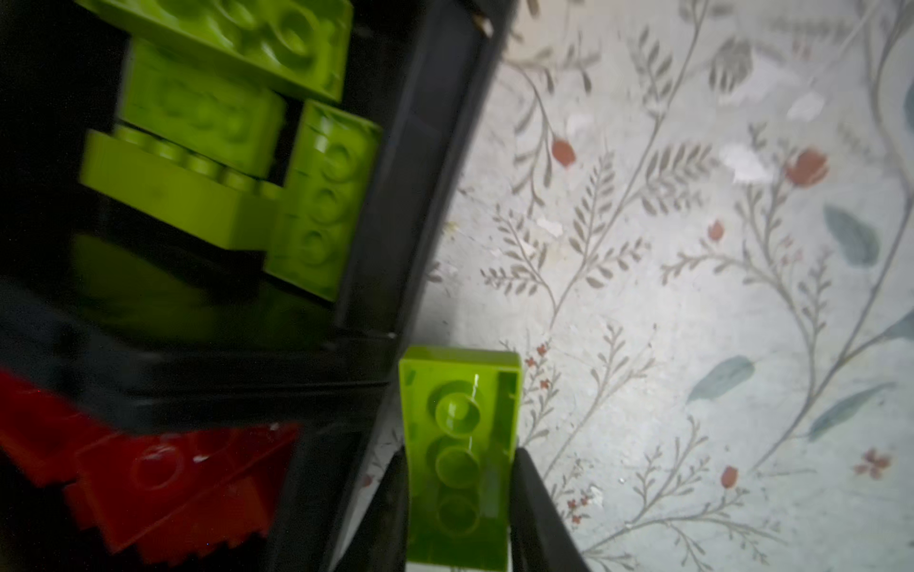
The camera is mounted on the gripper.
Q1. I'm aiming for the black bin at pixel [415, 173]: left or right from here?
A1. left

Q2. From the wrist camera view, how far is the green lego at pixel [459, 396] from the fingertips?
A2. approx. 2.5 centimeters

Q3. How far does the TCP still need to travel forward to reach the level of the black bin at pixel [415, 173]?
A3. approx. 3.4 centimeters

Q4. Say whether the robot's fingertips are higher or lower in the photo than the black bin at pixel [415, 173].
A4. lower

